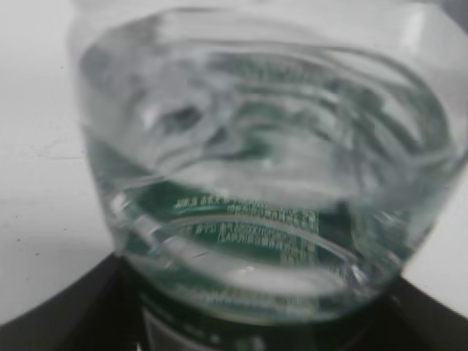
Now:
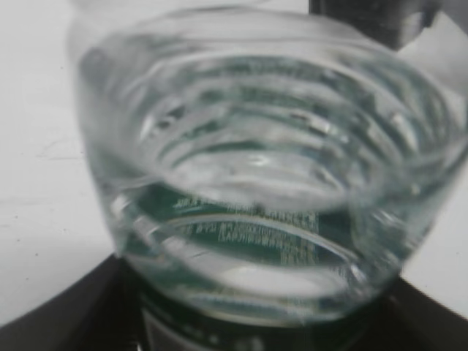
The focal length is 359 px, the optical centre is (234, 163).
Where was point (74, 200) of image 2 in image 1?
[74, 200]
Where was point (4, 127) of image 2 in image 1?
[4, 127]
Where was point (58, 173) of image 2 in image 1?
[58, 173]
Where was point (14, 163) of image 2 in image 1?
[14, 163]
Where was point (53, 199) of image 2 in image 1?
[53, 199]
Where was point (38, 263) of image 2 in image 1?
[38, 263]
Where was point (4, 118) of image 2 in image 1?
[3, 118]
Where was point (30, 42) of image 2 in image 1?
[29, 41]
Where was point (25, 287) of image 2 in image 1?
[26, 287]
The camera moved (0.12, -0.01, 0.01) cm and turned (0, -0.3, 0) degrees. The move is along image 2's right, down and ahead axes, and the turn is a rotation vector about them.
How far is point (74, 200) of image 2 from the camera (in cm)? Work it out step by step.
Same point in image 1: (74, 200)
Lens distortion: small
Without the rotation = (74, 200) rotated by (0, 0.3, 0) degrees = (76, 200)
Shift in x = 76 - 74 = 2 px, too small to triangulate
Depth ≈ 18.4 cm
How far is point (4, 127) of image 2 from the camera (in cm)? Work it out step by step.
Same point in image 1: (4, 127)
Lens distortion: small
Without the rotation = (4, 127) rotated by (0, 0.3, 0) degrees = (7, 127)
Shift in x = 7 - 4 = 3 px, too small to triangulate
Depth ≈ 22.8 cm
